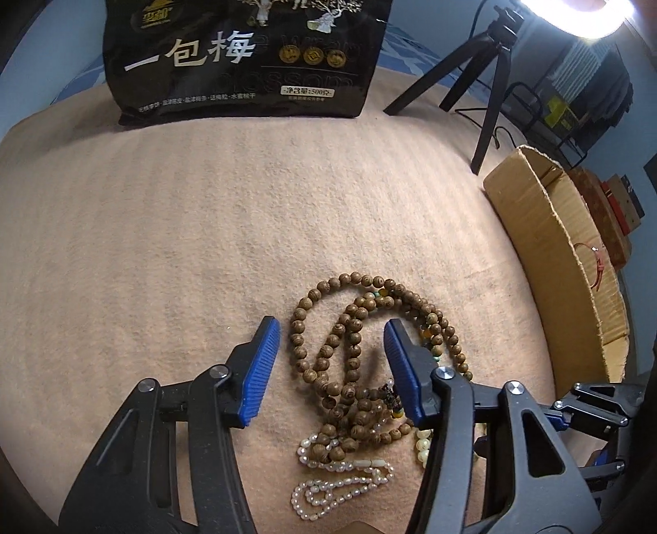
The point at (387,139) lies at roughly 8.4 in from the camera.
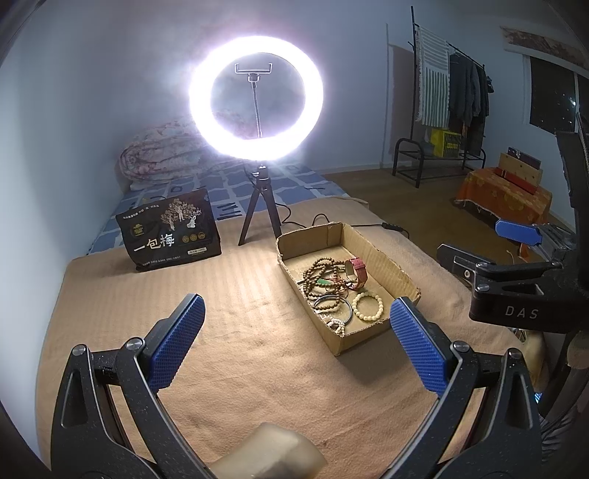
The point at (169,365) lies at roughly 2.7 in from the camera.
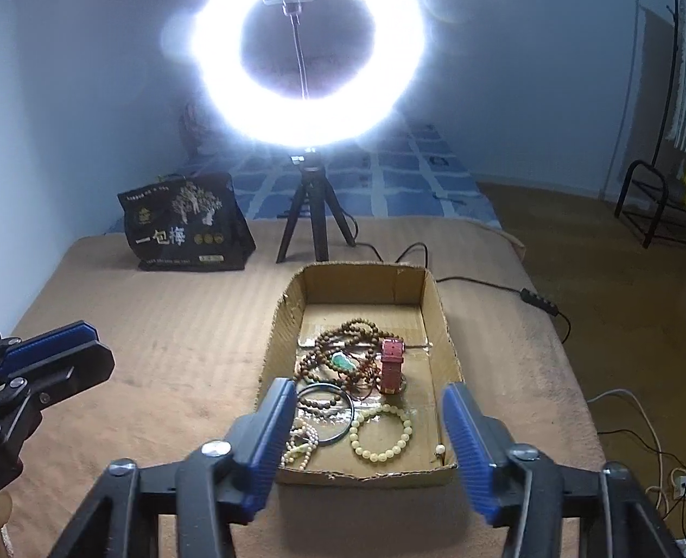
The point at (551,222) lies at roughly 52.4 in from the camera.
